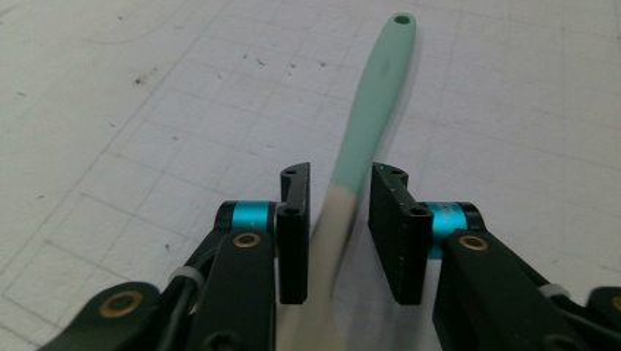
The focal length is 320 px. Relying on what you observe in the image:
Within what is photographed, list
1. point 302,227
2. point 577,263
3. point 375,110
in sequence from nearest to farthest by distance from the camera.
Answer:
point 302,227
point 577,263
point 375,110

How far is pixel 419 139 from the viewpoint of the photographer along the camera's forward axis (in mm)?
128

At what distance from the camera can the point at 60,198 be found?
123 millimetres

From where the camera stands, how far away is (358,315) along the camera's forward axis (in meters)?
0.097

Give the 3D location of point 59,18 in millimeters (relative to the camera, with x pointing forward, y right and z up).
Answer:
(184, -147, 92)

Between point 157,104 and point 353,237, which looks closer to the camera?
point 353,237

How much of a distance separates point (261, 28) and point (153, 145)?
8.5cm

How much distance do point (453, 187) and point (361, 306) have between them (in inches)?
2.15

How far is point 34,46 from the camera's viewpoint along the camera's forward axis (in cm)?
17.2

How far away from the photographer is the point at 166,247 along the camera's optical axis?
0.111 meters

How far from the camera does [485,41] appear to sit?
0.156 meters

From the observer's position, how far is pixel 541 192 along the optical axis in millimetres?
114

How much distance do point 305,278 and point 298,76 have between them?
101 mm

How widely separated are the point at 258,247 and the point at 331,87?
0.324 feet

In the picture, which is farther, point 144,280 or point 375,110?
point 375,110

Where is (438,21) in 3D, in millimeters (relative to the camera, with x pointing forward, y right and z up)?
(165, 67, 81)

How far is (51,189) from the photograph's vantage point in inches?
4.94
